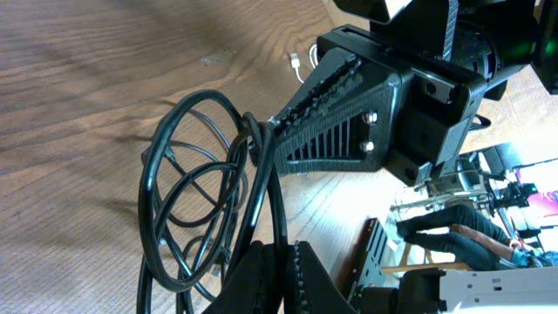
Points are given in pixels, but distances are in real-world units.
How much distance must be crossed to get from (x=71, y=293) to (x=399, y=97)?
28.1cm

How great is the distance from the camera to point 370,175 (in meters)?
0.705

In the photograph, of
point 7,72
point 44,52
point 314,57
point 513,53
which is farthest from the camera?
point 314,57

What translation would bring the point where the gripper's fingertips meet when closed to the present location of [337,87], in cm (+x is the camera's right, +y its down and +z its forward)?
(3.0, -6.9, 5.0)

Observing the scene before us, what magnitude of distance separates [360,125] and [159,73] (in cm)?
28.1

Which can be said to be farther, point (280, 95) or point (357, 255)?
point (357, 255)

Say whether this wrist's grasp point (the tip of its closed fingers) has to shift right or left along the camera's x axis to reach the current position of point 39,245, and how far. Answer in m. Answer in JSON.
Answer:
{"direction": "left", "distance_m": 0.188}

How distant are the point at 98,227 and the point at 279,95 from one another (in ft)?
1.172

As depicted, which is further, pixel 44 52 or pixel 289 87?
pixel 289 87

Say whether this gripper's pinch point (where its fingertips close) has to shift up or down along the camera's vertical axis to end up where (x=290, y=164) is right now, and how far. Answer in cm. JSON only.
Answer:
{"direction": "up", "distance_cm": 3.0}

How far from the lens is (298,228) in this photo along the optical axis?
45.4 centimetres

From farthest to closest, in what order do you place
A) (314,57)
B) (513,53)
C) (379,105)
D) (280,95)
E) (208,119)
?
(314,57), (280,95), (208,119), (513,53), (379,105)

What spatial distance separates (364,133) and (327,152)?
0.023 metres

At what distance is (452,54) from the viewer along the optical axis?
16.5cm

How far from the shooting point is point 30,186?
225 mm

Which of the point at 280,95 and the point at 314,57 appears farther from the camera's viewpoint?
the point at 314,57

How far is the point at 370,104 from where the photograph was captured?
0.467ft

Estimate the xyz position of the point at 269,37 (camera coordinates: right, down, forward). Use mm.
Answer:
(-22, -233, 548)

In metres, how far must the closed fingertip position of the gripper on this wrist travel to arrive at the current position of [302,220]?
0.377

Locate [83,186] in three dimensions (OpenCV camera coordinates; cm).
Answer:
(-17.8, 2.6, 25.2)

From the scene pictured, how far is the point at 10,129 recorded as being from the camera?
225 mm

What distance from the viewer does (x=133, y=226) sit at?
27.3 centimetres

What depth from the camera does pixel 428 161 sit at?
0.156 metres

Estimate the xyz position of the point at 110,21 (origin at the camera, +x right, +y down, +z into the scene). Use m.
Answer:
(-0.192, -0.153, 0.315)

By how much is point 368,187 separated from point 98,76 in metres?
0.581

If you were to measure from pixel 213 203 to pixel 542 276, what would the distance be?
38.2 cm

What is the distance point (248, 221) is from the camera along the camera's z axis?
0.090 m
